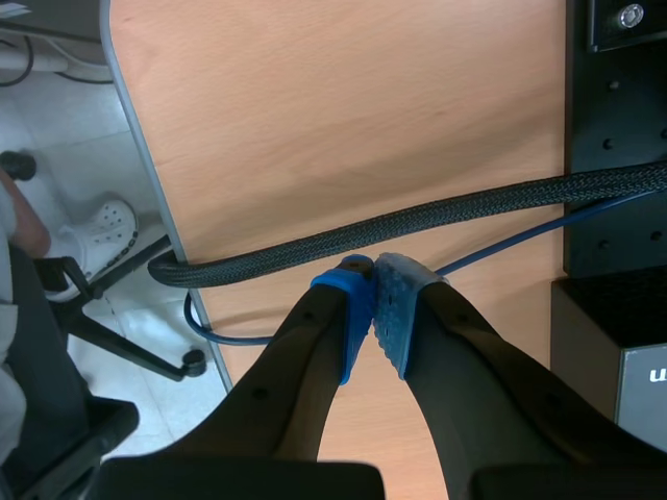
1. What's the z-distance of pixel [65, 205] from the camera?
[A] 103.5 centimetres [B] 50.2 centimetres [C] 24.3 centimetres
[A] 103.5 centimetres
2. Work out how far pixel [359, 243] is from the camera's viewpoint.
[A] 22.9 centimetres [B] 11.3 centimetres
[A] 22.9 centimetres
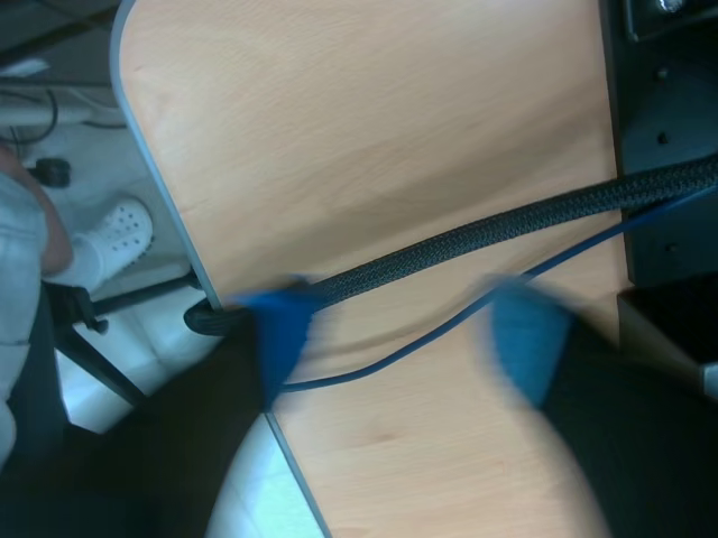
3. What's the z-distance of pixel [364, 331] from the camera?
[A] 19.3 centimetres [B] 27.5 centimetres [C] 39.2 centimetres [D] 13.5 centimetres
[B] 27.5 centimetres
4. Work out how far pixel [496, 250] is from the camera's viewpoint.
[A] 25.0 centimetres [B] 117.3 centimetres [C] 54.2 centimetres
[A] 25.0 centimetres
